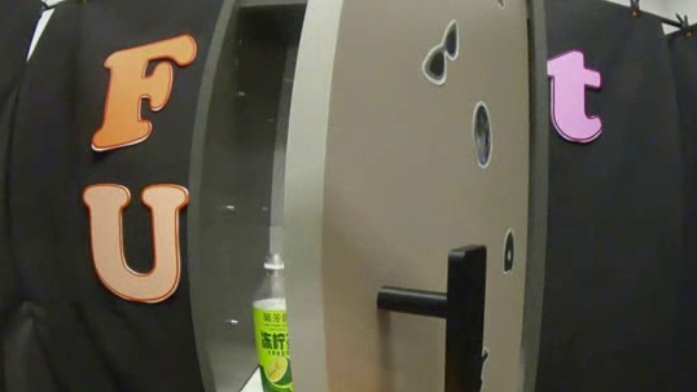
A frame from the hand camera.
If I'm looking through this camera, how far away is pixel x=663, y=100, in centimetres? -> I'd estimate 88.2 cm.
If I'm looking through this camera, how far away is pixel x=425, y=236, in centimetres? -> I'd estimate 16.9 cm.
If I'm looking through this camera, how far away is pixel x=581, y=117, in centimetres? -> I'd estimate 90.7 cm.
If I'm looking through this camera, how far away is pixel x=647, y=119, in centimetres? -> I'd estimate 88.3 cm.
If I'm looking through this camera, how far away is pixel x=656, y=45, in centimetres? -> I'd estimate 90.5 cm.
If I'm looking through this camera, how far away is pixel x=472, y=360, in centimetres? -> I'd estimate 11.3 cm.
